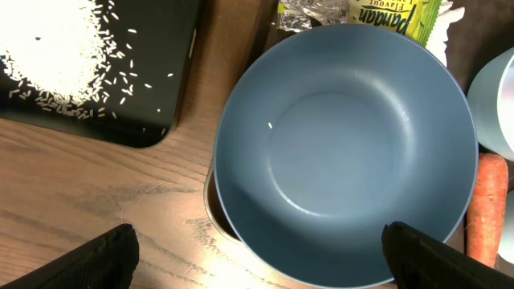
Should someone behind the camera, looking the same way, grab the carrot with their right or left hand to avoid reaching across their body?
Right
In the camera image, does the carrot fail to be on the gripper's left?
Yes
